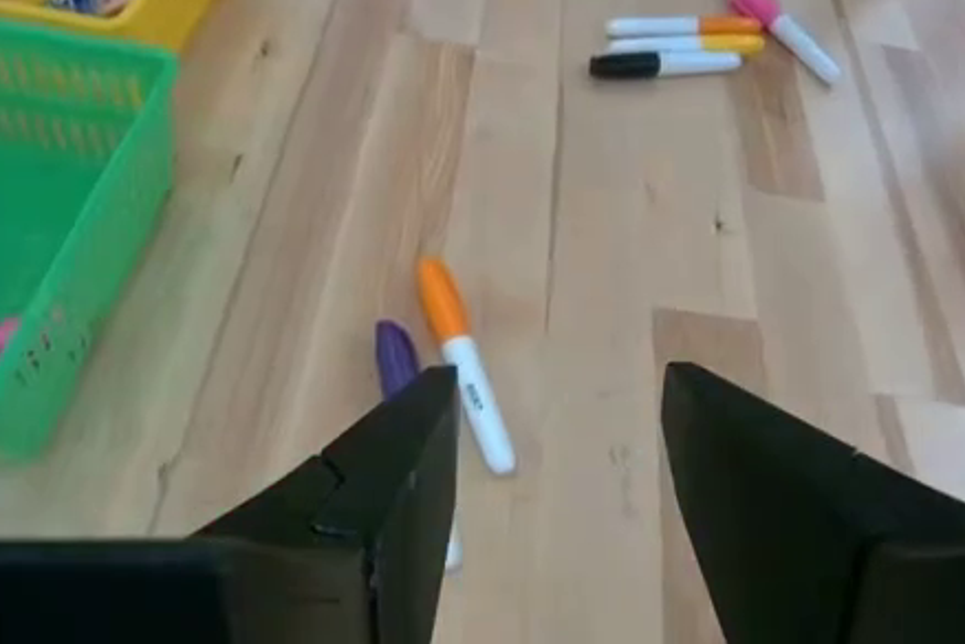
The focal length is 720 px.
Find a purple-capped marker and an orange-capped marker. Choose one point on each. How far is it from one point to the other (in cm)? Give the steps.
Purple-capped marker: pixel (397, 360), depth ≈ 25.2 cm
Orange-capped marker: pixel (441, 301), depth ≈ 26.9 cm
Offset in the image plane ≈ 2.5 cm
Depth offset = 26.9 - 25.2 = 1.7 cm
Straight-line distance = √(offset in the image plane² + depth offset²) = √(2.5² + 1.7²) = 3.0 cm
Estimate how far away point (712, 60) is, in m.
0.381
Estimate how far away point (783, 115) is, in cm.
37.6
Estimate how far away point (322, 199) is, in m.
0.302
